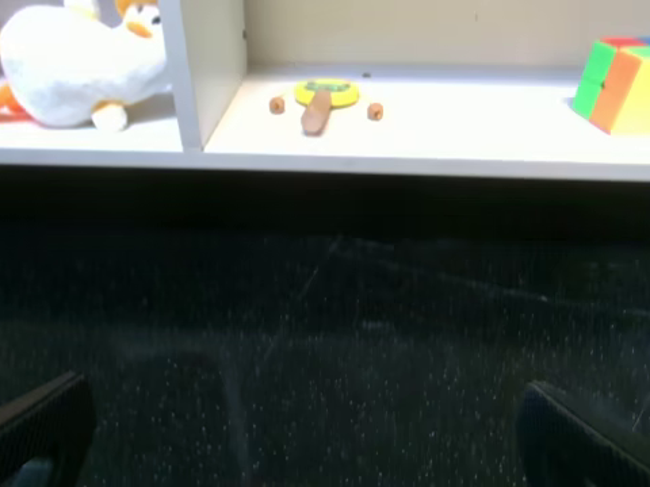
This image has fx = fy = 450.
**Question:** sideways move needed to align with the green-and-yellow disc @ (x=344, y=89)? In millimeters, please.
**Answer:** 25 millimeters to the right

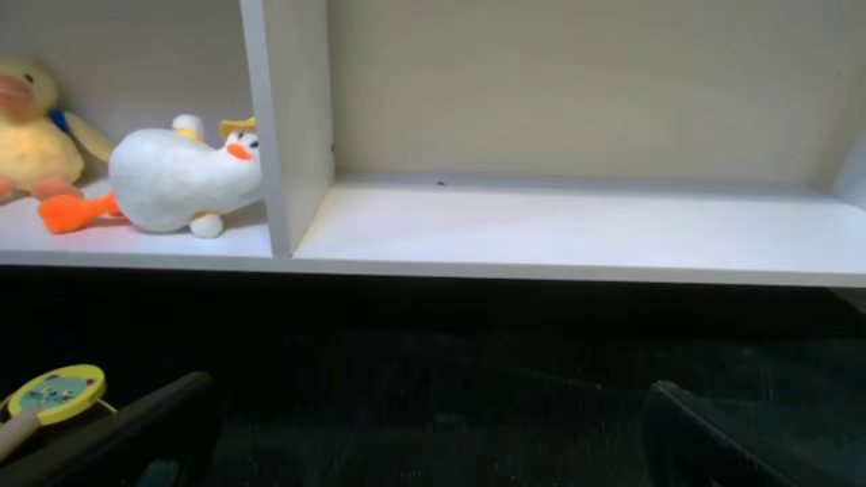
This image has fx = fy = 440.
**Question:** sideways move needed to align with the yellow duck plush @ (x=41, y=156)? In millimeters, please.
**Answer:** 341 millimeters to the left

